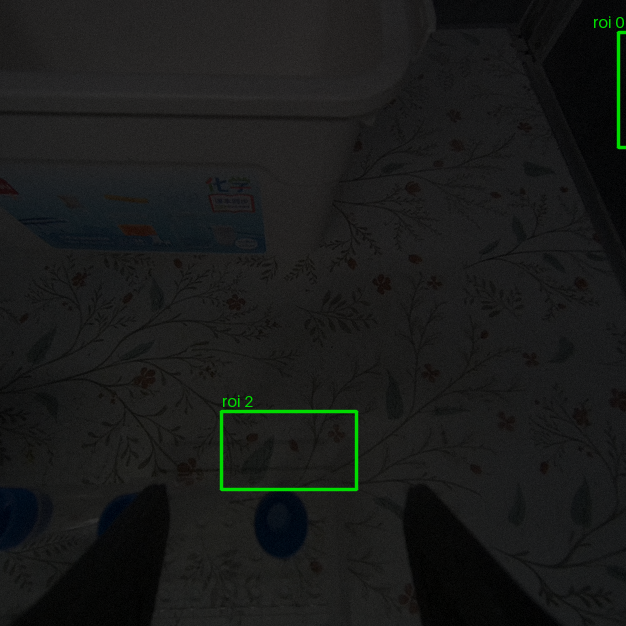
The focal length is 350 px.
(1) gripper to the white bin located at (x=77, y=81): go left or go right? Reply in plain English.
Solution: Going by the photo, left.
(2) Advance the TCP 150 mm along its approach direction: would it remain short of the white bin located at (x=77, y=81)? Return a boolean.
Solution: false
